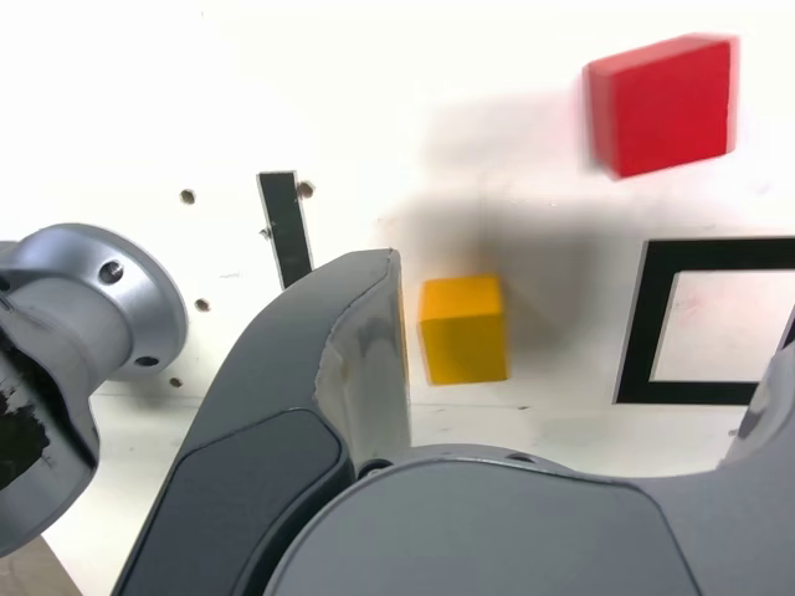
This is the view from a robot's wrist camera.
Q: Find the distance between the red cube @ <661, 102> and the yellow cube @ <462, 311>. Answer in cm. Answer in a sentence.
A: The distance from the red cube @ <661, 102> to the yellow cube @ <462, 311> is 11.3 cm.
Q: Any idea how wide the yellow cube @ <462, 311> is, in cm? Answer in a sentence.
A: The yellow cube @ <462, 311> has a width of 3.9 cm.
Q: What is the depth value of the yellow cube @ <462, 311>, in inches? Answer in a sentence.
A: In camera coordinates, the yellow cube @ <462, 311> has a depth of 9.0 in.
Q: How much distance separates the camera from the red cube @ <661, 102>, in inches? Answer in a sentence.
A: Looking through the camera, the red cube @ <661, 102> is about 6.7 in away.
